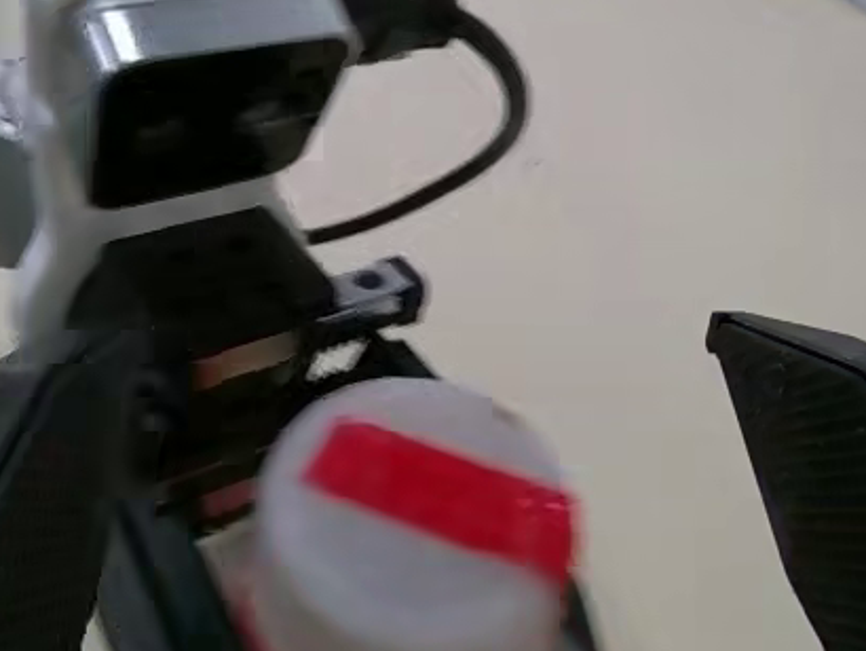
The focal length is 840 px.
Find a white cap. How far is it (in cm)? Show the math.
Pixel: (410, 637)
Edges: (256, 562), (518, 562)
Apparent size = 518 − 256 = 262 px
Actual size ≈ 3.1 cm
Depth = focal length × actual size / apparent size = 840 × 3.1 / 262 = 9.9 cm
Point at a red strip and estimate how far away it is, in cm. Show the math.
Pixel: (486, 510)
Edges: (324, 448), (573, 542)
Apparent size = √((573 − 324)² + (542 − 448)²) = 266 px
Actual size ≈ 3.2 cm
Depth = focal length × actual size / apparent size = 840 × 3.2 / 266 = 10.1 cm
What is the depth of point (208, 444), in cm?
15.9
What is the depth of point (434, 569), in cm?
9.5
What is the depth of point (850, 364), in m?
0.077
